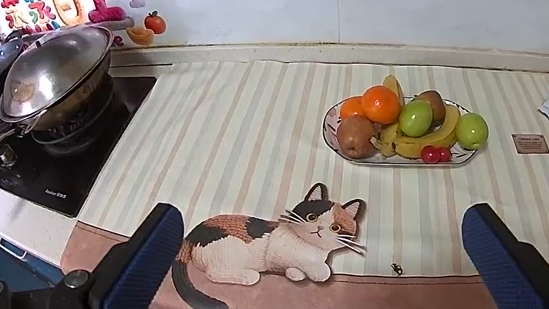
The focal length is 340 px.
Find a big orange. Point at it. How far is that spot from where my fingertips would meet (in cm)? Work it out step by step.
Where the fingertips would meet: pixel (320, 195), depth ≈ 13.1 cm
Big orange: pixel (381, 108), depth ≈ 53.1 cm
Forward = object depth − fingertip depth = 53.1 − 13.1 = 40.0 cm
Right of the fingertips ≈ 9.5 cm
Down from the fingertips ≈ -3.2 cm
Distance = √(forward² + right² + down²) = √(40.0² + 9.5² + (-3.2)²) = 41.2 cm
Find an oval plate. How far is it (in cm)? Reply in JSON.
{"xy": [459, 156], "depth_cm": 54.0}
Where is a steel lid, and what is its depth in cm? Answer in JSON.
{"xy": [46, 72], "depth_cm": 50.6}
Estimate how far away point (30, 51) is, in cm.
52.6
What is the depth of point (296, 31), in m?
0.747
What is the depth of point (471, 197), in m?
0.495
